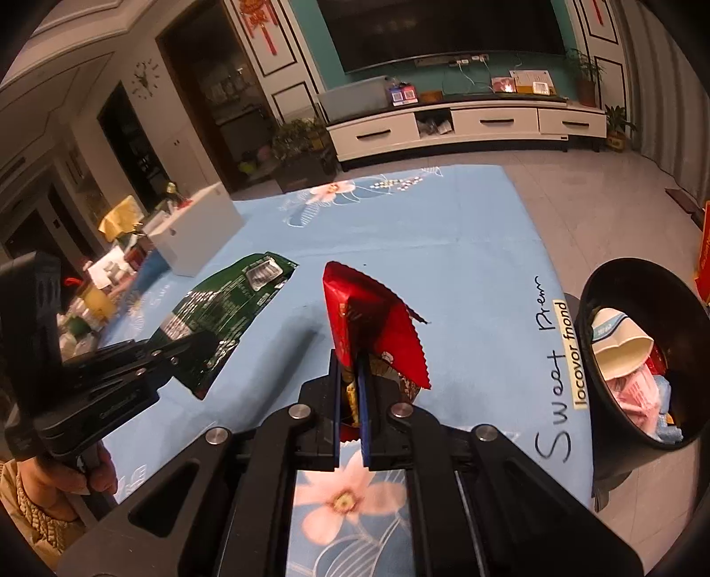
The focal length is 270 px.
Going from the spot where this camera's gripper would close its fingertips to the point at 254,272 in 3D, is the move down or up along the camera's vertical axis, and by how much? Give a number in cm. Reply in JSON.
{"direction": "up", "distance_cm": 4.9}

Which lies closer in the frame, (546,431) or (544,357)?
(546,431)

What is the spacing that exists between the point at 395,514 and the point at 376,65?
2136 mm

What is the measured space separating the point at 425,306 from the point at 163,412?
13.30 inches

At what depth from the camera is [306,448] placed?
66mm

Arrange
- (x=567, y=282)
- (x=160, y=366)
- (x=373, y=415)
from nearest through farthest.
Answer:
(x=373, y=415) → (x=160, y=366) → (x=567, y=282)

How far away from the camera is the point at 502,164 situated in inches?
51.68

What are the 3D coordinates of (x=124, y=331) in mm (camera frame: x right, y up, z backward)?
(-496, -94, -439)

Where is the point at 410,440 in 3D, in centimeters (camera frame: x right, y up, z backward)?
(1.7, -4.3, -6.8)

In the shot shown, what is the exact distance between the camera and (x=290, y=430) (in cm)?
6.9

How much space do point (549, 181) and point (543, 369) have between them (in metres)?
1.406

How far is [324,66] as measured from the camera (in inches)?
60.01

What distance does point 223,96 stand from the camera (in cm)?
261.7

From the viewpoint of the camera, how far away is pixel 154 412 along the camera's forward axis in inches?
10.28

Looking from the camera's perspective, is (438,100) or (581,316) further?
(438,100)

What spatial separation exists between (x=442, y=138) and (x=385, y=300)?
1.814 metres

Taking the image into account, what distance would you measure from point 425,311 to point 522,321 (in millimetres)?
94

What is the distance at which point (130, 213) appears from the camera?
2.108 feet

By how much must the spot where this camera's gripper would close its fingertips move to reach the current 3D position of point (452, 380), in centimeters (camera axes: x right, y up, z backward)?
(7.9, -3.6, -6.8)

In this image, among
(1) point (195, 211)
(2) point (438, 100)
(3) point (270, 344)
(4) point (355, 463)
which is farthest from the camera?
(2) point (438, 100)

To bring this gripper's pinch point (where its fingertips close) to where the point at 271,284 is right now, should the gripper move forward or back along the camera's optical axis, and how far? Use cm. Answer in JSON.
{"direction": "forward", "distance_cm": 8.6}

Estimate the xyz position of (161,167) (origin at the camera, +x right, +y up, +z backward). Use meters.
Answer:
(-2.292, 1.465, -2.475)

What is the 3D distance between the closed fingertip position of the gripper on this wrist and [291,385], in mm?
139

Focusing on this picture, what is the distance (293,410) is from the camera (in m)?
0.077

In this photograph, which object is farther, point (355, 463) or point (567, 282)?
point (567, 282)

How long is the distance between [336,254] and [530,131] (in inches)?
69.68

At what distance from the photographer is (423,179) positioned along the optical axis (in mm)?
459
